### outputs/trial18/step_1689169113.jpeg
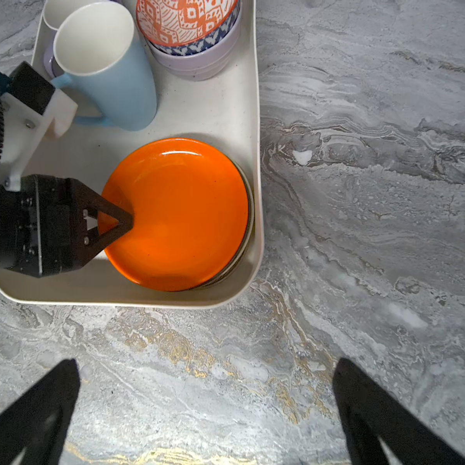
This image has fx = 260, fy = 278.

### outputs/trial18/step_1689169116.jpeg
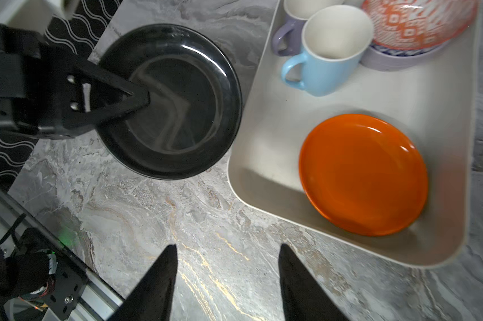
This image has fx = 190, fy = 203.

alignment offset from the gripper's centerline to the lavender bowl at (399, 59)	23.7 cm to the right; 7.2 cm up.
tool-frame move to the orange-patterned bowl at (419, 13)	27.6 cm to the right; 12.6 cm up; 25.2 cm forward.
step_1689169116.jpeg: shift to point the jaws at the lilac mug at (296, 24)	11.1 cm to the right; 11.4 cm up.
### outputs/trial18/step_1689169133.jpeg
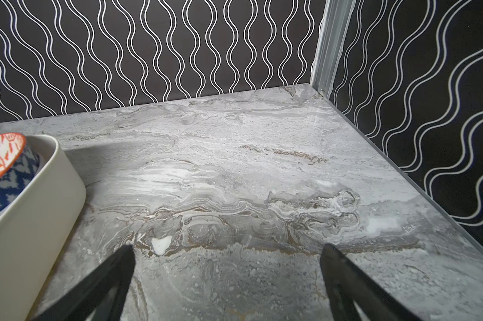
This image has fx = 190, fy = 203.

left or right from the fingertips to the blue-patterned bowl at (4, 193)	Left.
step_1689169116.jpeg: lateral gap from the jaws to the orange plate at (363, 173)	19.4 cm to the right.
